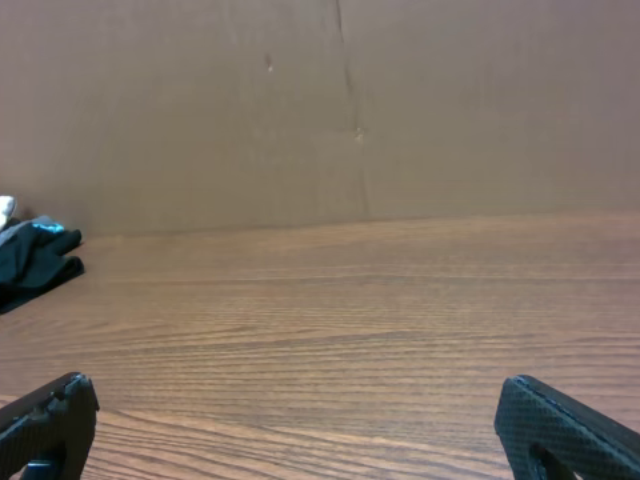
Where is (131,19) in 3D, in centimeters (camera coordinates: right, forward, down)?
(-25.6, 56.7, -29.9)

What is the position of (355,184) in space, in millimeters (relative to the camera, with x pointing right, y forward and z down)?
(49, 621, -79)

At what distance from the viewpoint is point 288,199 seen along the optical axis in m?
0.66

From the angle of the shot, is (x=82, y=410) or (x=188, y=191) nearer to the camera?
(x=82, y=410)

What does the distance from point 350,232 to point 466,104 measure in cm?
22.2

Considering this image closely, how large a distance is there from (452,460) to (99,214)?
27.50 inches

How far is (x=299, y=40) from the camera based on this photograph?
0.54m

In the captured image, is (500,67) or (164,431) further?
(500,67)

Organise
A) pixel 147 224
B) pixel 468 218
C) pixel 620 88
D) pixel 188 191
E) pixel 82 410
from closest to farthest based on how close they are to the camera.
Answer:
pixel 82 410 < pixel 620 88 < pixel 468 218 < pixel 188 191 < pixel 147 224

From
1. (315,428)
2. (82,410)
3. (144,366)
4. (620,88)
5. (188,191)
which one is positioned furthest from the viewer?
(188,191)

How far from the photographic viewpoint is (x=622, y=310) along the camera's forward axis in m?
0.39

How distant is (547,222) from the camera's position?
0.56 meters

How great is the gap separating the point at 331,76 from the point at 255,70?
10.3 cm

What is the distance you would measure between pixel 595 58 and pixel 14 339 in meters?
0.75

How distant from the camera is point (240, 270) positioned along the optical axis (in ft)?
1.87

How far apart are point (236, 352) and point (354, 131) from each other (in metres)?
0.33

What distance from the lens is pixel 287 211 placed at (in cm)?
66.6

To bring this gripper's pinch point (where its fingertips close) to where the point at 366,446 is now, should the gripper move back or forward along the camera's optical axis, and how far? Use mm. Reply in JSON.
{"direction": "forward", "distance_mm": 208}

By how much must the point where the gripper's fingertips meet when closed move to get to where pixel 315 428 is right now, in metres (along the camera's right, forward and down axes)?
(0.002, 0.227, 0.106)

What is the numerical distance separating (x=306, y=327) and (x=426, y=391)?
0.14 meters

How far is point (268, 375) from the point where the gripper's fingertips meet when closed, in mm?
301

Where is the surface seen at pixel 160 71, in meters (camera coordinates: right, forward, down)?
(-0.225, 0.595, -0.238)

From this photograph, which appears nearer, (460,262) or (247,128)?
(460,262)

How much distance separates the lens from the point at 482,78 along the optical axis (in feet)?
1.71

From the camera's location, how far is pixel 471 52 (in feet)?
1.67

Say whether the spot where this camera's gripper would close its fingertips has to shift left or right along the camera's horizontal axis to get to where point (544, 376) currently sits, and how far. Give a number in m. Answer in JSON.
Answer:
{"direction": "right", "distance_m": 0.174}

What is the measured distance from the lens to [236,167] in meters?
0.65
